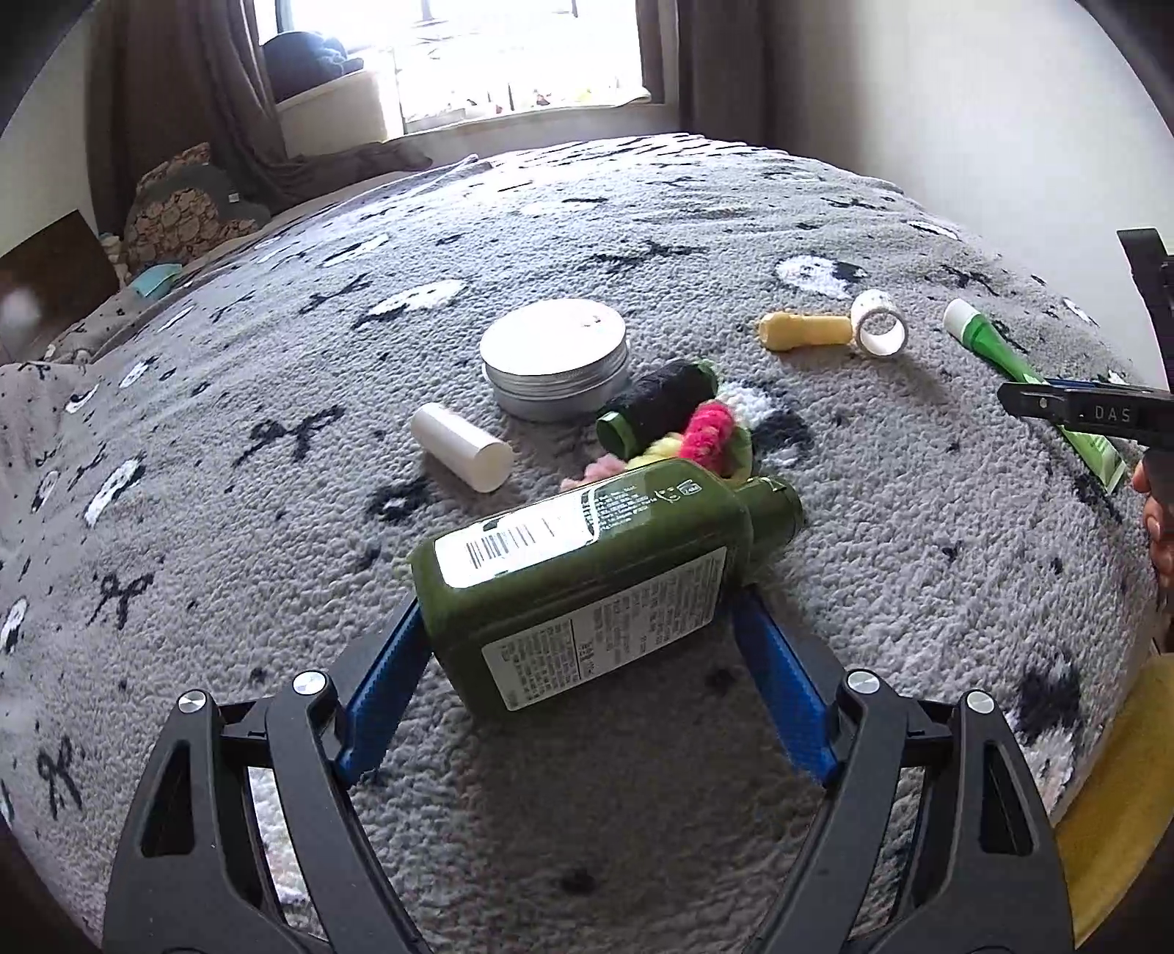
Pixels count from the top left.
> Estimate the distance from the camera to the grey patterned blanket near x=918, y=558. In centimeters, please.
Estimated at 12.9 centimeters.
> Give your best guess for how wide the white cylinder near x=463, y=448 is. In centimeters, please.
1.9 centimeters, roughly.
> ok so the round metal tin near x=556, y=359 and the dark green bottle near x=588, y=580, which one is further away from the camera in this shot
My answer is the round metal tin.
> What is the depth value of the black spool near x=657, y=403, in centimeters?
Its depth is about 16.5 centimeters.
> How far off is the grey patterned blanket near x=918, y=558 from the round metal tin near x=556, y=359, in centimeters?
Looks like 16.4 centimeters.
